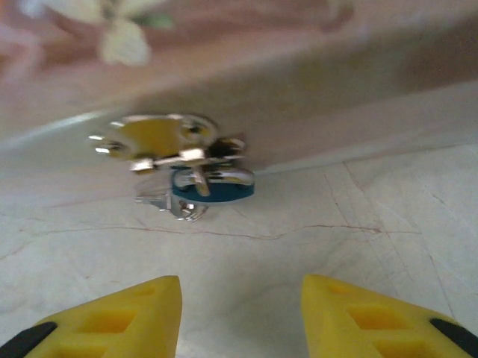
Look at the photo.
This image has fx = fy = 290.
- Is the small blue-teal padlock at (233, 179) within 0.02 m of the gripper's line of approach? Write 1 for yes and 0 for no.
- 0
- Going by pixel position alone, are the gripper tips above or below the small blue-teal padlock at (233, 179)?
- below
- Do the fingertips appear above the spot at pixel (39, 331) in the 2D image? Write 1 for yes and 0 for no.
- 1
